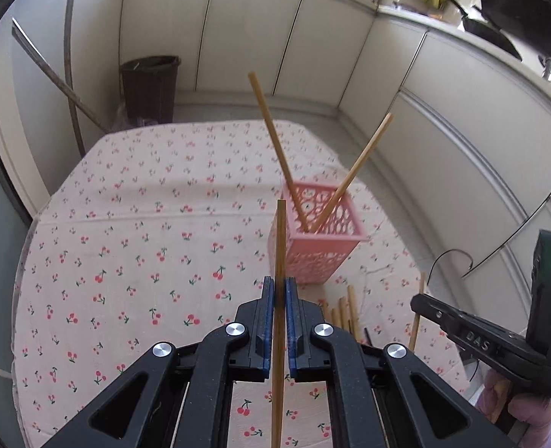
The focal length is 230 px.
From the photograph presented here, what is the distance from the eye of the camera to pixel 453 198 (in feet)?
2.06

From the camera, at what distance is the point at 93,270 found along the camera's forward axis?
218mm

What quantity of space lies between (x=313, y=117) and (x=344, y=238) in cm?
122.1

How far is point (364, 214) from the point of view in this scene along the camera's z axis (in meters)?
0.39

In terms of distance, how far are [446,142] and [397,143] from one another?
250 mm

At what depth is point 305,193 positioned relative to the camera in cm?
24.9

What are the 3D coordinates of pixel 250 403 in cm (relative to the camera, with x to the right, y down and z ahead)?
(-2.5, 17.6, 17.9)

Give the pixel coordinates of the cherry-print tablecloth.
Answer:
[129,215]

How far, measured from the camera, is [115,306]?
20.4cm

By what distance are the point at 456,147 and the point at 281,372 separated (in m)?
0.84

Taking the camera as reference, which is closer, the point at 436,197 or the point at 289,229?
the point at 289,229

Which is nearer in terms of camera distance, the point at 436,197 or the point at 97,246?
the point at 97,246

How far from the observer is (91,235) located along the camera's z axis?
24.4cm

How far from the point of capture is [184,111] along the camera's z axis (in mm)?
987

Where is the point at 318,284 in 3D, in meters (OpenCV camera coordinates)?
(0.054, 0.076, 0.284)

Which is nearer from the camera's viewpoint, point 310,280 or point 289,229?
point 289,229

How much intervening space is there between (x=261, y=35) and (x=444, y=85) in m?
0.80

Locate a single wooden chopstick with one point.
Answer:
(280,245)

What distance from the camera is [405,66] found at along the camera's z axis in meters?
0.71
